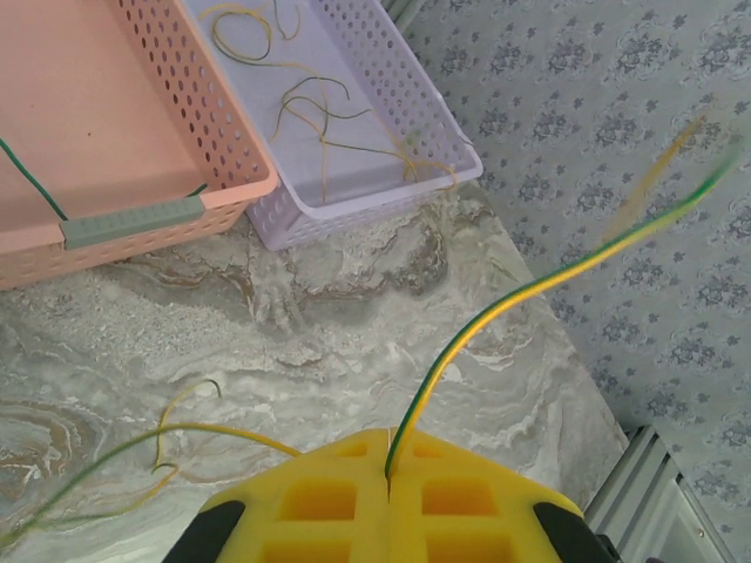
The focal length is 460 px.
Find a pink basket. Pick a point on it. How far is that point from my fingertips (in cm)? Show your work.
Where the fingertips would meet: at (387, 455), depth ≈ 9.3 cm
Pink basket: at (121, 116), depth ≈ 37.2 cm
Ahead = object depth − fingertip depth = 37.2 − 9.3 = 27.9 cm
Right of the fingertips ≈ -21.3 cm
Down from the fingertips ≈ -17.0 cm
Straight-line distance = √(ahead² + right² + down²) = √(27.9² + (-21.3)² + (-17.0)²) = 39.0 cm
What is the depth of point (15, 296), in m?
0.283
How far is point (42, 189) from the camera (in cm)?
31.0
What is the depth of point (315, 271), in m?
0.421
